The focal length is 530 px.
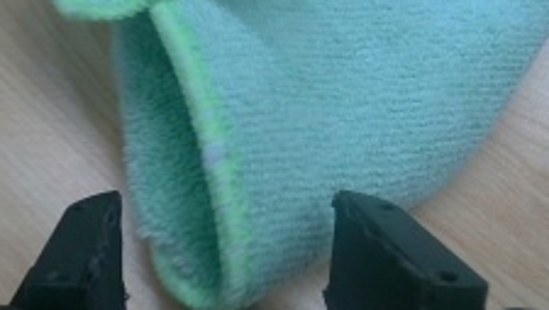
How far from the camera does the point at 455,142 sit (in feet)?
0.432

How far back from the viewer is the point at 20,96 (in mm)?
153

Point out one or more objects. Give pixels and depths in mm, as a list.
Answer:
- cloth (347, 67): 125 mm

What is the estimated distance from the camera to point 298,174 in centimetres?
10.4

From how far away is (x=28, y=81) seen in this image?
0.512 feet

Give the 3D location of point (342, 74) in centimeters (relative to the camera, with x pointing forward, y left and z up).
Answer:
(12.3, -1.4, 1.7)

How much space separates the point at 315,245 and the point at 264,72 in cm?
3.7

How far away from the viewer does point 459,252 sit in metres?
0.150

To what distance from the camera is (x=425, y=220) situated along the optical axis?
153mm

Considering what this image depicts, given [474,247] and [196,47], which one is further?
[474,247]

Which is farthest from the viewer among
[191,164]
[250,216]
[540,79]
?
[540,79]

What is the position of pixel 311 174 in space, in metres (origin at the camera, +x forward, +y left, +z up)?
(0.105, -0.007, -0.004)

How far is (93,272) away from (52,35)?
0.120 meters

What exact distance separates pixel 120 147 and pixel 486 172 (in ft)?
0.346

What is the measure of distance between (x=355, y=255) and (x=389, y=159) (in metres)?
0.033

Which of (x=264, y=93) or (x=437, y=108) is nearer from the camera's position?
(x=264, y=93)

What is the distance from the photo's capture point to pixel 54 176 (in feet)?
0.465

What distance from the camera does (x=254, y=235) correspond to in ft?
0.313
